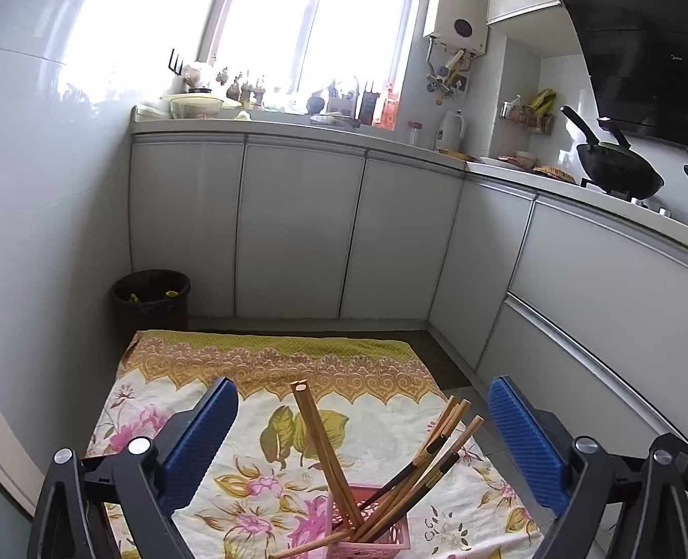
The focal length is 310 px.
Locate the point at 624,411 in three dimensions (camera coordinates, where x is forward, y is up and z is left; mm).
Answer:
(445, -292, -628)

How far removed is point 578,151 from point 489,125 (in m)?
0.652

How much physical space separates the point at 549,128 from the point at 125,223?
188.0 cm

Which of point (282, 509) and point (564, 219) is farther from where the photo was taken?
point (564, 219)

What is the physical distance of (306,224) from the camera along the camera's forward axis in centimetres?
106.1

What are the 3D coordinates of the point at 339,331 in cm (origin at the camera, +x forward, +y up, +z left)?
(126.6, -21.2, 1.8)

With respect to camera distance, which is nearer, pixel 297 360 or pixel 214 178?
pixel 297 360

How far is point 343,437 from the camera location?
0.441 meters

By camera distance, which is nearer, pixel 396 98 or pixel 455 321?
pixel 455 321

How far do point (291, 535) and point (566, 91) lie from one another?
188.8 centimetres

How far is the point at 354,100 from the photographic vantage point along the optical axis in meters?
1.403

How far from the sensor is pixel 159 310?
0.742m

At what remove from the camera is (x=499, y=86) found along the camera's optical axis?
3.987ft

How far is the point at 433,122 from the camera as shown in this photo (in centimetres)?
150.5

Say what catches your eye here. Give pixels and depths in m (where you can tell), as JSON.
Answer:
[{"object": "floral cloth", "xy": [274, 363], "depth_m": 0.569}, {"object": "pink perforated holder", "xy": [371, 542]}]

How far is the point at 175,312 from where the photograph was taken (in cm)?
79.1

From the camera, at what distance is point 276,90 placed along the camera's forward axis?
4.508 ft

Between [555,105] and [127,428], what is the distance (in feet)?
6.427
